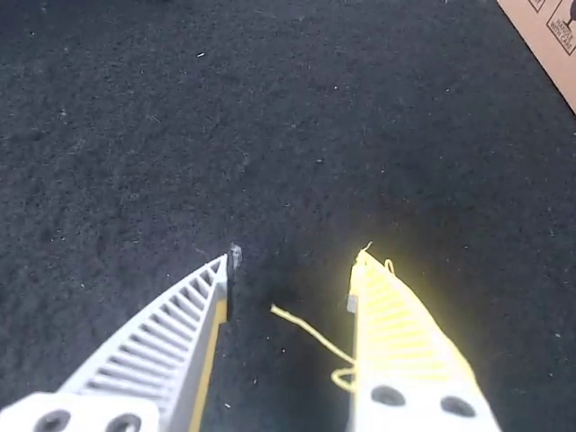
Along the viewing direction, how far away is the cardboard box near (549, 28)? Answer in centimetres. Roughly is fine. Just the number.
19
Along the viewing direction, how far away is the spot at pixel (39, 144)? Answer in centimetres. Roughly is fine. Just the number.
19
Along the viewing direction, how far away is the spot at pixel (283, 131)? Answer in centimetres. Roughly is fine. Just the number.
19
Along the viewing direction, how far away is the spot at pixel (32, 71)? Answer in centimetres. Roughly is fine. Just the number.
21
Along the viewing direction, how far away is the spot at pixel (354, 48)? Answer in centimetres. Roughly is fine. Just the number.
21
Along the viewing direction, how far away is the spot at pixel (518, 366)? Answer in centimetres. Roughly is fine. Just the number.
14
Measure the spot at pixel (354, 48) to the cardboard box near (549, 28), straight line. Answer in centimetres. Roughly is fine. Just the number.
9
